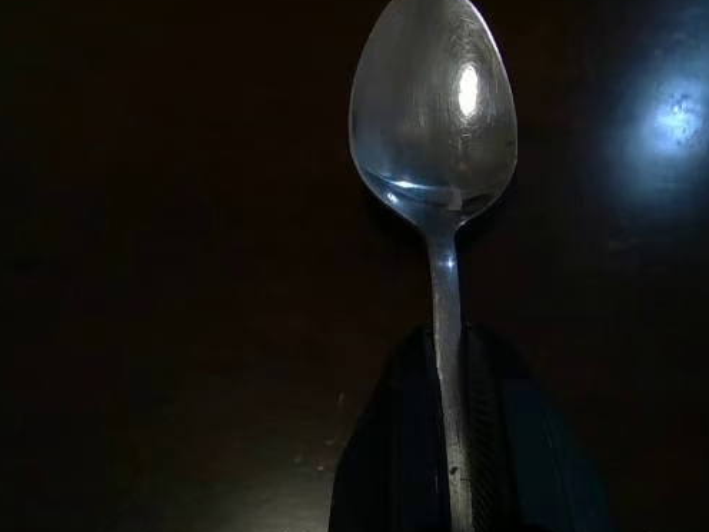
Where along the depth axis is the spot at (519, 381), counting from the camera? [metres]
0.081m
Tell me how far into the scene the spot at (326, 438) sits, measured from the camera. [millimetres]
108mm
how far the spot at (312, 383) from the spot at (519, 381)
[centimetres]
4.5cm
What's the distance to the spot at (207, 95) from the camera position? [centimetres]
14.8cm
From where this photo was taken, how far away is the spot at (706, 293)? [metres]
0.117m
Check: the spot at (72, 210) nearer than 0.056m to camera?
no
